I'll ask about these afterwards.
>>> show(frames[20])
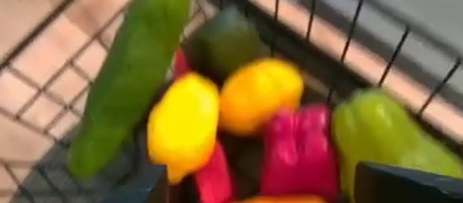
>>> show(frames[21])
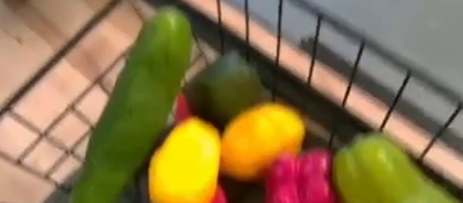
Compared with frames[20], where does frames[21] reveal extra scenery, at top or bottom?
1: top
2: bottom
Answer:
1
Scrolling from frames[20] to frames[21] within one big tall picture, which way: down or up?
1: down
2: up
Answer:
2
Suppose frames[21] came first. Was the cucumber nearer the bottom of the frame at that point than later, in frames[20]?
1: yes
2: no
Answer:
1
